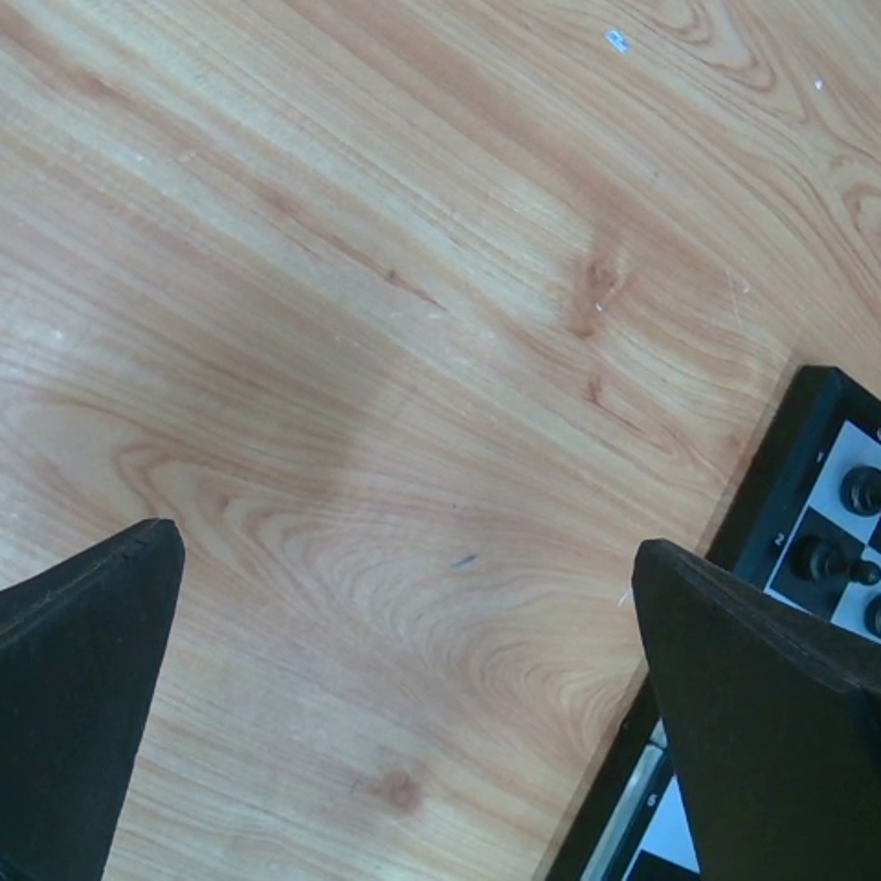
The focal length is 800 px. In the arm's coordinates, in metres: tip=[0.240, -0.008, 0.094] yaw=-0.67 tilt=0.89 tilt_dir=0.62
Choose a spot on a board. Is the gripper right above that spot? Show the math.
Board: pixel (837, 432)
Spot straight below the gripper: (310, 503)
Gap right in the picture ≈ 0.179 m
Gap up in the picture ≈ 0.024 m
Picture right, in the arm's axes = (cos(yaw), sin(yaw)) = (cos(-0.67), sin(-0.67)) = (0.784, -0.621)
Picture up, in the arm's axes = (-sin(yaw), cos(yaw)) = (0.621, 0.784)
Move = gap right × picture right + gap up × picture up = 0.179 × (0.784, -0.621) + 0.024 × (0.621, 0.784) = (0.155, -0.092) m
Goal = tip + move = (0.240, -0.008) + (0.155, -0.092) = (0.395, -0.100) m
Distance to move = √(0.155² + (-0.092)²) = 0.180 m
Lined up (within 0.02 m)? 0.180 ≥ 0.02, so no
